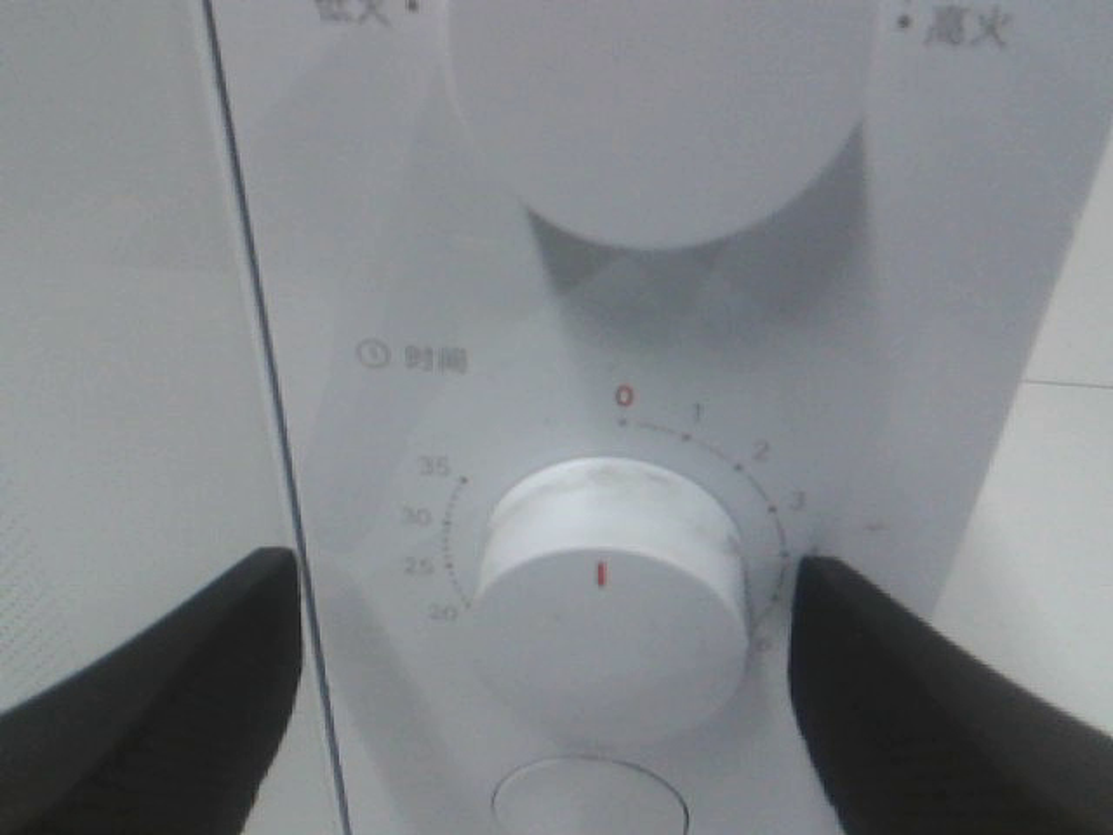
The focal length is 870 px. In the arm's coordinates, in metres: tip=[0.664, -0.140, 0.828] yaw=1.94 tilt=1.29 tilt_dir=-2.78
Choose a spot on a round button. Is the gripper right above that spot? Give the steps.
Round button: at (592, 804)
Spot straight below the gripper: (558, 614)
Gap right in the image ≈ 0.009 m
Gap up in the image ≈ 0.001 m
Image right, in the arm's axes = (cos(yaw), sin(yaw)) = (cos(1.94), sin(1.94)) = (-0.361, 0.933)
Image up, in the arm's axes = (-sin(yaw), cos(yaw)) = (-0.933, -0.361)
Move = gap right · image right + gap up · image up = 0.009 · (-0.361, 0.933) + 0.001 · (-0.933, -0.361) = (-0.004, 0.008) m
New position = tip + move = (0.664, -0.140) + (-0.004, 0.008) = (0.660, -0.132) m
Length of the move = √((-0.004)² + 0.008²) = 0.009 m
Lined up (within 0.02 m)? 0.009 < 0.02, so yes
